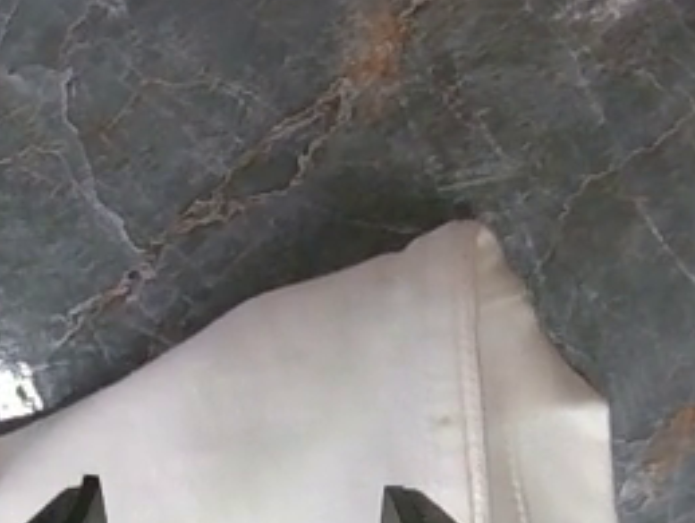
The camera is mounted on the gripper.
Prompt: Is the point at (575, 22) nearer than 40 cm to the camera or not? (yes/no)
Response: yes

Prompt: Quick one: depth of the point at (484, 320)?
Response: around 19.5 cm

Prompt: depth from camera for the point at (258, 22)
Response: around 21.2 cm

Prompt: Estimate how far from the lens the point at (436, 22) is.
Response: around 21.2 cm

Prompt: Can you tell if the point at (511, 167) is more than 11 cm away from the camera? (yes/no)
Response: yes

